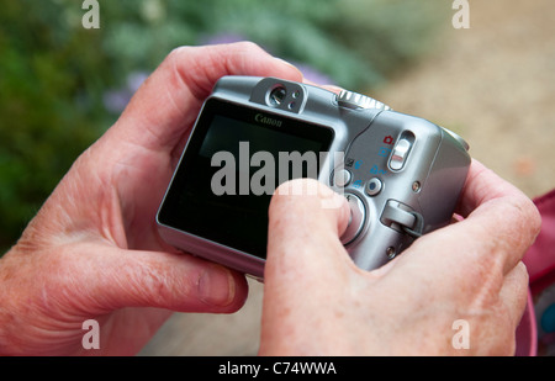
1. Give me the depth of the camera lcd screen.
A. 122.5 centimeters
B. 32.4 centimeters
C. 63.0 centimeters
B
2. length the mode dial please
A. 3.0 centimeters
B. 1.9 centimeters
B
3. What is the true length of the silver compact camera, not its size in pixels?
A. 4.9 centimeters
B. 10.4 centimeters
B
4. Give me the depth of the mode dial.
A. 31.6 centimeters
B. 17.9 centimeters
A
